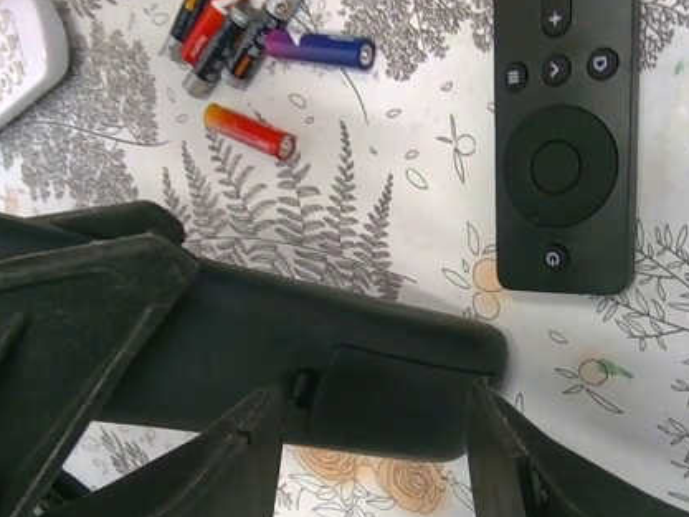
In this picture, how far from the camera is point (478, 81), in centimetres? Roughly 20.1 cm from the viewpoint.
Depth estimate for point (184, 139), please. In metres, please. Close to 0.290 m.
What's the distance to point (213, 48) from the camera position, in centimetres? Depth: 25.9 cm.
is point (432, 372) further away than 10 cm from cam yes
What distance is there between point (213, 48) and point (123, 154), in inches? Approximately 3.5 in.
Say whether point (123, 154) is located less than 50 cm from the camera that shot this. yes
